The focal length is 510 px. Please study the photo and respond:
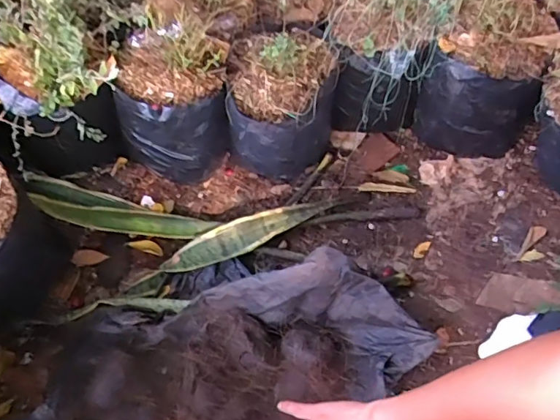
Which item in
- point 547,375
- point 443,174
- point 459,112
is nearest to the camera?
point 547,375

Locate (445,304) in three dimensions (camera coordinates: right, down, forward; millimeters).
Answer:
(206, 118, 640)

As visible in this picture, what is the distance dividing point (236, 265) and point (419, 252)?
0.24 metres

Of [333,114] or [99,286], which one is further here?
[333,114]

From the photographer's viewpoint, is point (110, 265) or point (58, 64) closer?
point (58, 64)

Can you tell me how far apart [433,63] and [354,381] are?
0.39 meters

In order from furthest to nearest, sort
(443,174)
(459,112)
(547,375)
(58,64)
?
(443,174) → (459,112) → (58,64) → (547,375)

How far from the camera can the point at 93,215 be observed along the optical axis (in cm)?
66.0

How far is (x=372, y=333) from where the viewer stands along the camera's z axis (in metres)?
0.60

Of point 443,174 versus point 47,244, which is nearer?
point 47,244

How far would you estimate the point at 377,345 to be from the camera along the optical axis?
598 millimetres

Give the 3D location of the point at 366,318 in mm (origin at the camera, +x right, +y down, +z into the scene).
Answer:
(99, 125, 589)

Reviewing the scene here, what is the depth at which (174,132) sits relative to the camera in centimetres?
63.3

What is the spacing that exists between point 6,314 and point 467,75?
0.62 meters

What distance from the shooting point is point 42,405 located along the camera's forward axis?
1.847ft

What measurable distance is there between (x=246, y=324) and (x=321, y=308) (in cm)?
8.9

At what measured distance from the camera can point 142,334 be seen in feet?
2.00

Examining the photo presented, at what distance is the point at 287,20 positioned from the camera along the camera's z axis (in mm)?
683

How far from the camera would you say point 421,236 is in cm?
69.4

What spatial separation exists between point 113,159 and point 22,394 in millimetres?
318

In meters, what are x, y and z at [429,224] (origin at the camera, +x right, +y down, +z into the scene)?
(0.203, 0.019, 0.701)

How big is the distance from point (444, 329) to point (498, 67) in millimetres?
314

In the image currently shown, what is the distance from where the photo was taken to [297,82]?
62.4cm
